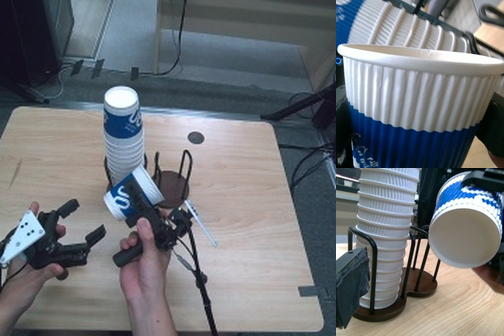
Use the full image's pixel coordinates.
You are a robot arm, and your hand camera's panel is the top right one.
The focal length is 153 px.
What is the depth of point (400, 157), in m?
0.063
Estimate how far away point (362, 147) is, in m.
0.070
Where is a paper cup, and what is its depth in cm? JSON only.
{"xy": [418, 115], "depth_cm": 5.6}
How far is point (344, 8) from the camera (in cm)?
14.3
